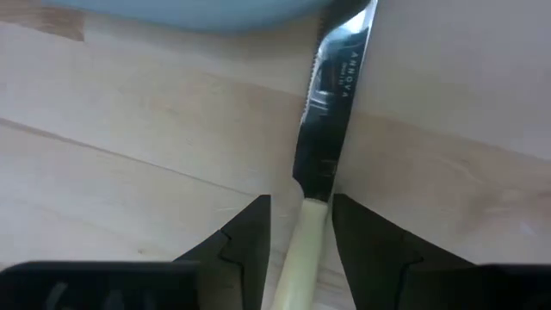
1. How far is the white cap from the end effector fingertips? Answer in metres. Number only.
not in view
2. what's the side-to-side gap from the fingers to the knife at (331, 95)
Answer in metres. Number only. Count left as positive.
-0.007
